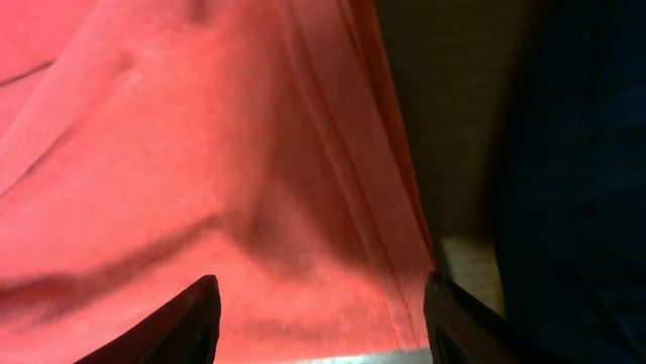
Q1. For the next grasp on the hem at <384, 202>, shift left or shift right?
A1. The hem at <384, 202> lies to the gripper's right.

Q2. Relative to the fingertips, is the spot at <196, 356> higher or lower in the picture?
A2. In the picture, the spot at <196, 356> appears lower than the fingertips.

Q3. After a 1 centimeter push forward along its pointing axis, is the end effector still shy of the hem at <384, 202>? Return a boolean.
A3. True

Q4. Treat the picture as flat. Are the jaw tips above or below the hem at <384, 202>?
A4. In the picture, the jaw tips are below the hem at <384, 202>.

